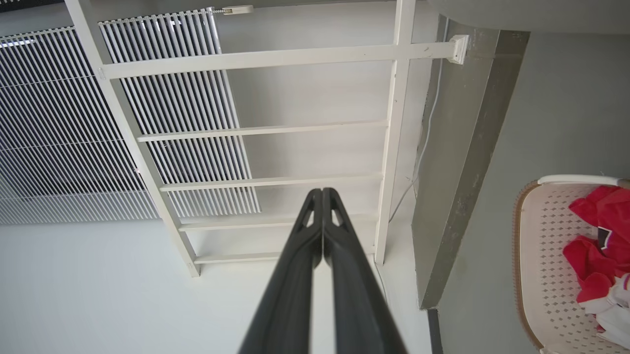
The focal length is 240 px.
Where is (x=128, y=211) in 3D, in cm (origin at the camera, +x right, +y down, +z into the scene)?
(-90.0, 17.0, 115.2)

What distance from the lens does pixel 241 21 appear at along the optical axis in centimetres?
82.6

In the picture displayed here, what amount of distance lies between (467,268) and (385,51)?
74.8 cm

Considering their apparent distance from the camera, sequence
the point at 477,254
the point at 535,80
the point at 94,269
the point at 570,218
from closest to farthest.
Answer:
the point at 570,218 < the point at 535,80 < the point at 477,254 < the point at 94,269

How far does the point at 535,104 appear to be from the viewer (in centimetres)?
51.0

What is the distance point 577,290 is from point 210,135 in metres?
0.937

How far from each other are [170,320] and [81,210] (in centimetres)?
69.9

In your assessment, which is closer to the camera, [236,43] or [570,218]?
[570,218]

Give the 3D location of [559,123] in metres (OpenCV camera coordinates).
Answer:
(0.489, -0.105, 0.458)

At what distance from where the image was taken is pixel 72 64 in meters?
0.750

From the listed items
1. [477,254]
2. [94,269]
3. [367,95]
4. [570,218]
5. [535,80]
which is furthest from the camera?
[94,269]

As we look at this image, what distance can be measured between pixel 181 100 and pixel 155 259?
812 mm

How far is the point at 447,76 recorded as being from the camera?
0.730 metres

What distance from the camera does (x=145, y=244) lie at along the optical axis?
1.164m

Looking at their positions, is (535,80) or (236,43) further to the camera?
(236,43)

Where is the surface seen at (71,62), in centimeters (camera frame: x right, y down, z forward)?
(-79.4, -37.4, 74.5)

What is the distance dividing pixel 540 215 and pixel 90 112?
4.367 ft

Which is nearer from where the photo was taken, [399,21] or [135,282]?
[399,21]

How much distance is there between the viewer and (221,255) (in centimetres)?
109.1

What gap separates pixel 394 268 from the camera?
1085mm

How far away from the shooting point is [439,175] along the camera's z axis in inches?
32.65

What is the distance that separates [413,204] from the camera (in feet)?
3.648

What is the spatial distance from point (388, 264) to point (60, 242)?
5.350 feet
